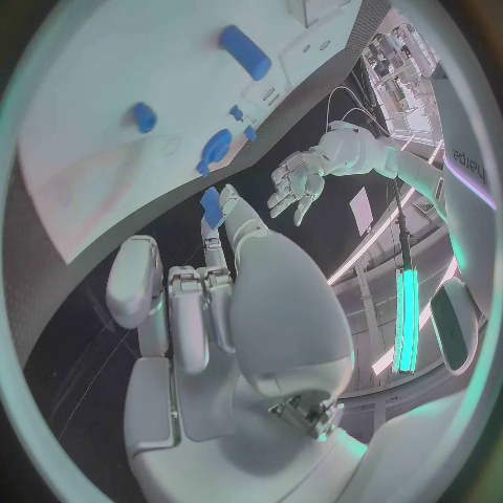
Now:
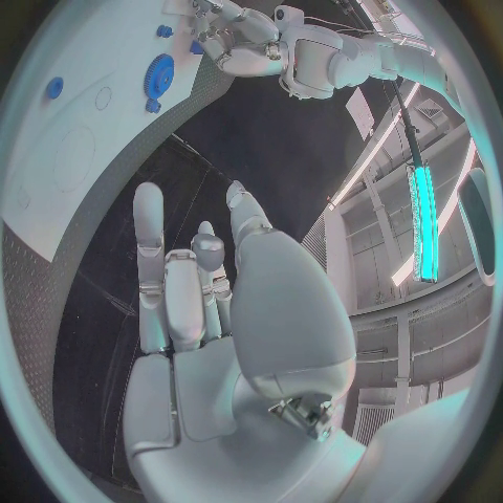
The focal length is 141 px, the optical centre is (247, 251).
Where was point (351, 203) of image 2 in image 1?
[341, 288]
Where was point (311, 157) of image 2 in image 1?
[312, 243]
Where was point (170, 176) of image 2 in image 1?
[183, 217]
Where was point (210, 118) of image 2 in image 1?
[231, 180]
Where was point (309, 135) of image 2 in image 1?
[313, 223]
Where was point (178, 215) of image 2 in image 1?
[181, 257]
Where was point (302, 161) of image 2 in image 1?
[303, 245]
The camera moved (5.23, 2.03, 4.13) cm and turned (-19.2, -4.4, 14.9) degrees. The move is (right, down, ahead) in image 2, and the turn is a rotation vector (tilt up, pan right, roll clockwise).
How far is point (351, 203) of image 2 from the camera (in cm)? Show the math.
Same point in image 1: (341, 288)
Lens distortion: too large to triangulate
Depth ≈ 257.1 cm
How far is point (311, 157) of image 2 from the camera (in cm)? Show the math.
Same point in image 1: (312, 243)
Lens distortion: too large to triangulate
Depth ≈ 88.9 cm
